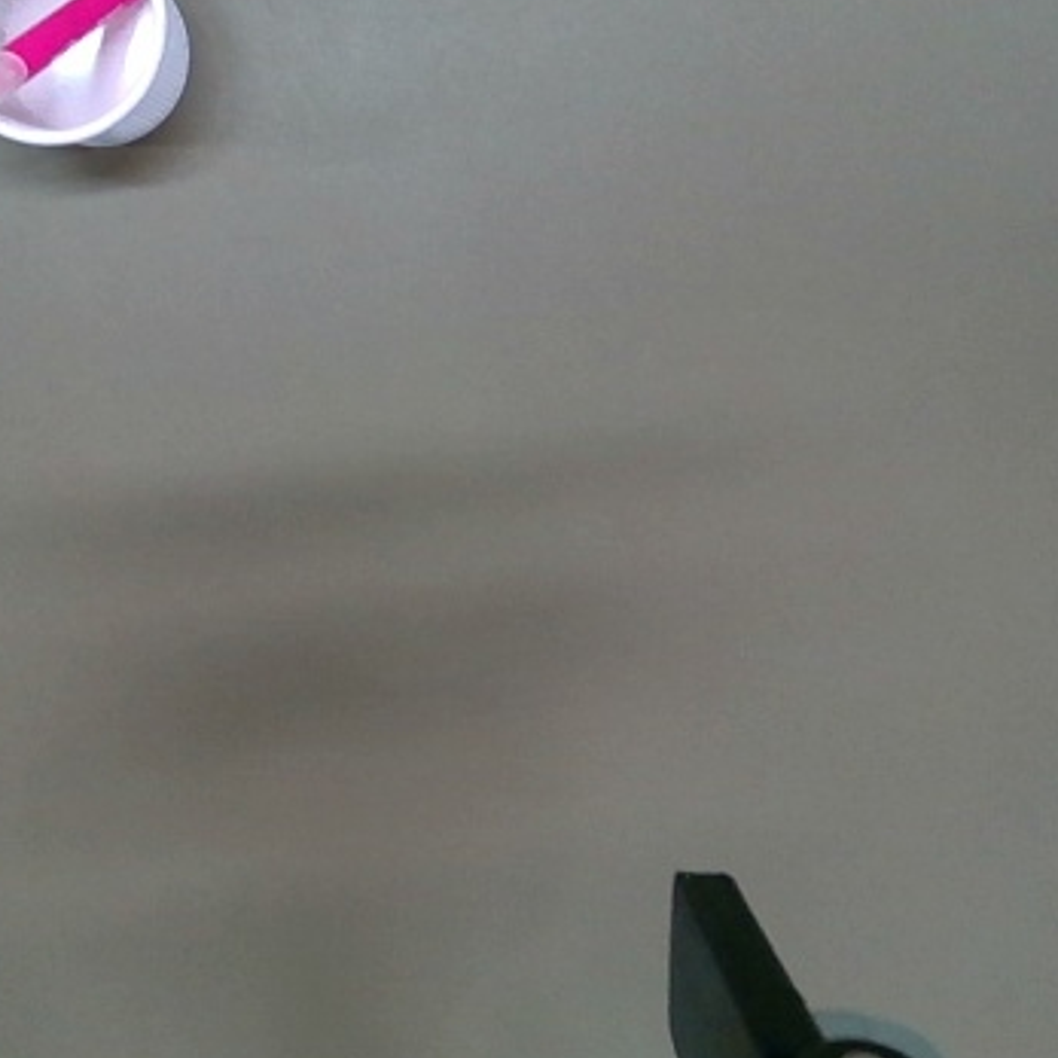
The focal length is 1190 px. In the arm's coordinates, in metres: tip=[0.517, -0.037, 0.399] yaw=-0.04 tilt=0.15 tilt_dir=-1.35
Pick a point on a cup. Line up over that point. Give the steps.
Cup: at (53, 13)
Going straight down, the gripper lands at: (347, 390)
Offset right in the image ≈ -0.111 m
Offset up in the image ≈ 0.164 m
Image right, in the arm's axes = (cos(yaw), sin(yaw)) = (cos(-0.04), sin(-0.04)) = (0.999, -0.040)
Image up, in the arm's axes = (-sin(yaw), cos(yaw)) = (0.040, 0.999)
Move = offset right * image right + offset up * image up = -0.111 * (0.999, -0.040) + 0.164 * (0.040, 0.999) = (-0.104, 0.168) m
Goal = tip + move = (0.517, -0.037) + (-0.104, 0.168) = (0.413, 0.131) m
Distance to move = sqrt((-0.104)^2 + 0.168^2) = 0.198 m
Lined up before the move (within 0.02 m)? 0.198 >= 0.02, so no
